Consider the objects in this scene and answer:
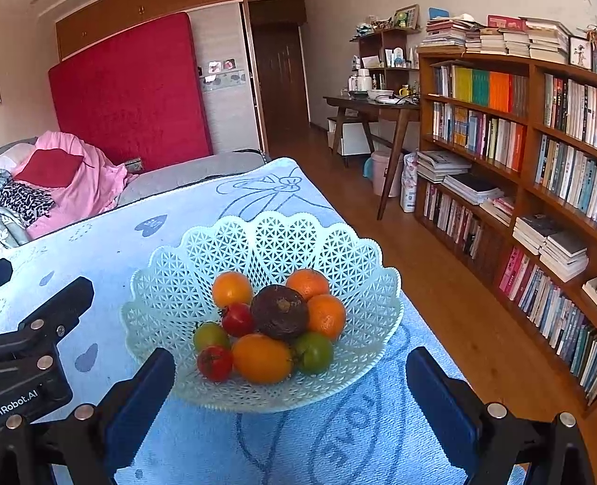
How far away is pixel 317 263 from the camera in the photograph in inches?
11.30

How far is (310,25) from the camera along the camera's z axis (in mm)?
3758

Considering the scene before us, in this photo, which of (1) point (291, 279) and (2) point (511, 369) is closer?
(1) point (291, 279)

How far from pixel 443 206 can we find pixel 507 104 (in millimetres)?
788

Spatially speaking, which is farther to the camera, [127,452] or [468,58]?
[468,58]

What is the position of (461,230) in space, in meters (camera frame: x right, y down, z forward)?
(0.925, -0.089, 1.462)

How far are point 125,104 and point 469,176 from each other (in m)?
3.177

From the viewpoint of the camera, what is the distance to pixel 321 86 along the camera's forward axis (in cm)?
411.4

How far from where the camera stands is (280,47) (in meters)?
4.524

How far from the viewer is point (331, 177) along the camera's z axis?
2.627 meters

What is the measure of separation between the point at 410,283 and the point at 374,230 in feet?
1.711

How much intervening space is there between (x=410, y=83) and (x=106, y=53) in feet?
10.015

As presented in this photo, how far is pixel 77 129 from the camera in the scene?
2.398 metres

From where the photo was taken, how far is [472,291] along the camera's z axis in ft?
4.030

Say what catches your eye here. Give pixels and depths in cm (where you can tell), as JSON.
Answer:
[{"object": "red mattress", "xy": [129, 91], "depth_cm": 239.0}, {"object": "tall wooden bookcase", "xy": [573, 160]}, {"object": "pale lattice fruit basket", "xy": [341, 256], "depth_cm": 27.5}, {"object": "door", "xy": [282, 75], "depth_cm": 478.1}, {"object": "dark desk", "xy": [378, 105], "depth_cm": 155.4}]

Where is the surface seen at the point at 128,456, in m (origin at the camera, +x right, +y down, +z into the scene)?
(-0.049, 0.061, 0.055)

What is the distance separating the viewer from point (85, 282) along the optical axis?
0.400ft
